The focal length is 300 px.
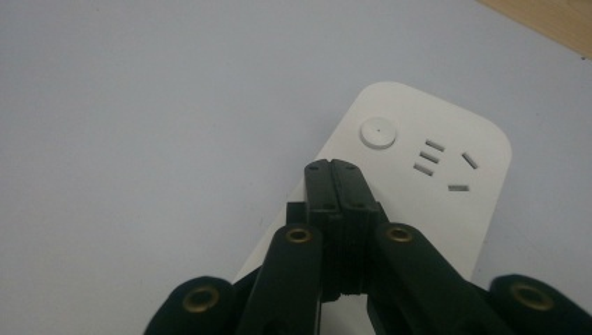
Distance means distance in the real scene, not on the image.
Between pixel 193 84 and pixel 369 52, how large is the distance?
113 millimetres

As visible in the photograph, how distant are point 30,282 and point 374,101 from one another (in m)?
0.172

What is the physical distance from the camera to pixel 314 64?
0.627 feet

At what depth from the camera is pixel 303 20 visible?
8.30 inches

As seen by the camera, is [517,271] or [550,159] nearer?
[517,271]

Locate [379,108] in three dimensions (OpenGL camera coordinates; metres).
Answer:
(0.037, 0.026, -0.133)

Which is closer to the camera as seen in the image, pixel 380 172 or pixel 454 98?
pixel 380 172

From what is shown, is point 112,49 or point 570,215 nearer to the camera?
point 570,215

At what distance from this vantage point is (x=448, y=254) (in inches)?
4.10

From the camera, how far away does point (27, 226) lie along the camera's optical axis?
0.476 feet

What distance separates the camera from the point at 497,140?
0.407 feet

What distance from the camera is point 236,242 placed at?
0.461 feet

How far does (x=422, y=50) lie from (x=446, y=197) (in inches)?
4.83

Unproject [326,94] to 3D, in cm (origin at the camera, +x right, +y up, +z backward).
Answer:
(1.8, 4.3, -18.0)

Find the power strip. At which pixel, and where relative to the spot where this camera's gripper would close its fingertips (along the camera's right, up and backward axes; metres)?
(432, 182), offset (0.044, 0.001, -0.004)

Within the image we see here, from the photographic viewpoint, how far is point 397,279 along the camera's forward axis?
0.057 metres

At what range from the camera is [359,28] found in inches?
8.13

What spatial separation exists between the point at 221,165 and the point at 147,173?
3.9 cm
